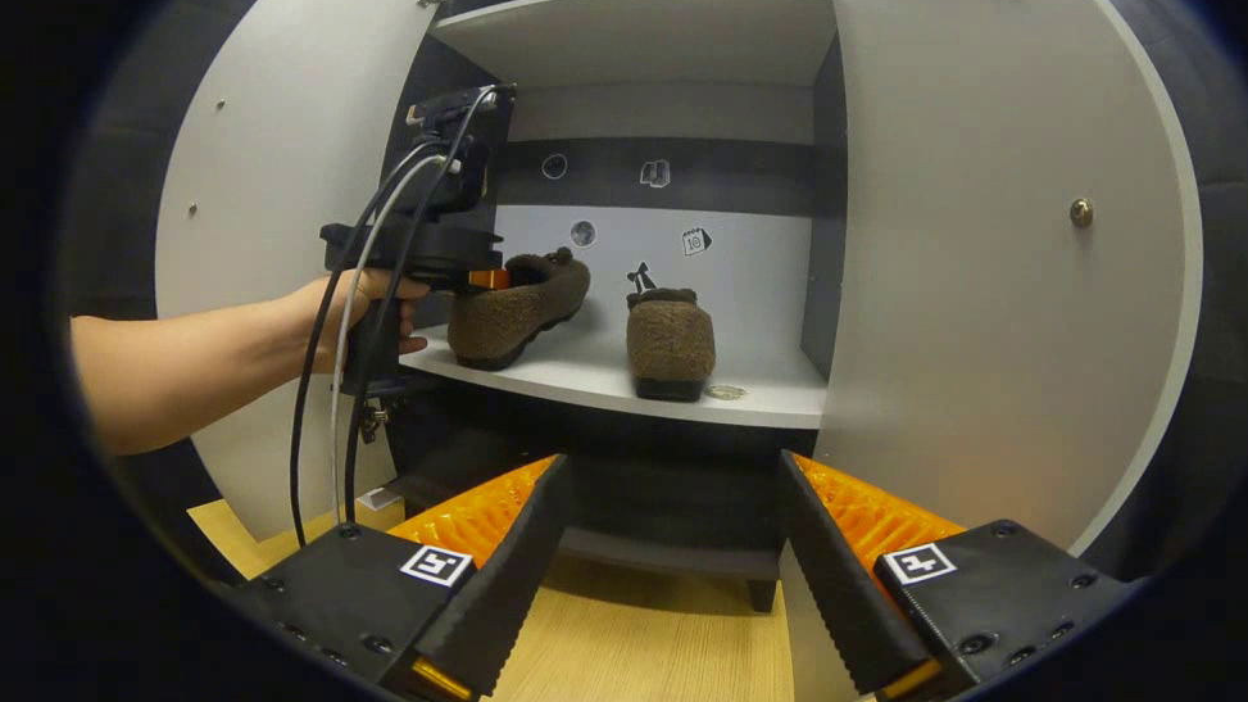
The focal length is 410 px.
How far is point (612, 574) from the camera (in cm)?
38.8
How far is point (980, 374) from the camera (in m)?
0.12
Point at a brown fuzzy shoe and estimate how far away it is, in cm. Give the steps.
Location: (668, 324)
Edge pixels: (627, 345), (713, 345)
Size in the image = 713 - 627 = 86 px
True size ≈ 7.0 cm
Distance = focal length * true size / size in the image = 410 * 7.0 / 86 = 33.4 cm
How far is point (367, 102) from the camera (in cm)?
29.4
